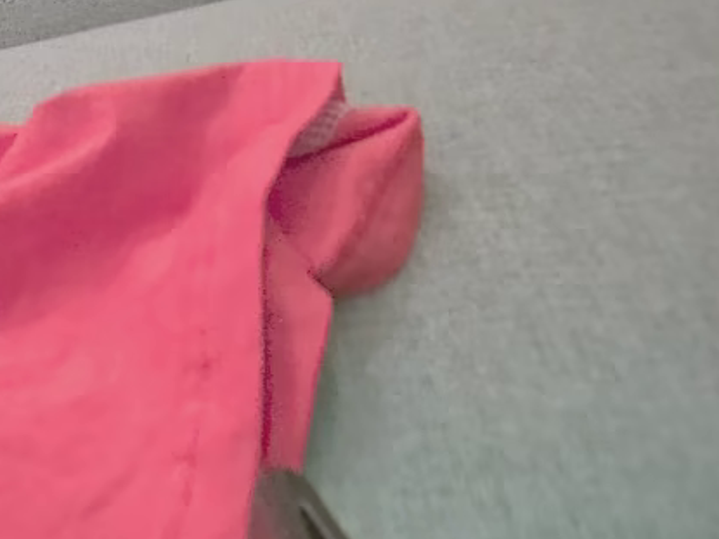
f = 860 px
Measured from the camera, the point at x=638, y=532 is 15.0 cm away.
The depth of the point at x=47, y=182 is 17.9 cm.
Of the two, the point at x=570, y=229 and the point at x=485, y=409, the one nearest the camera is the point at x=485, y=409.
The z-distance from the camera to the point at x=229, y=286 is 16.8 cm.
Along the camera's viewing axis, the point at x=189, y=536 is 13.3 cm out.
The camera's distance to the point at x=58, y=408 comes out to 15.3 cm.
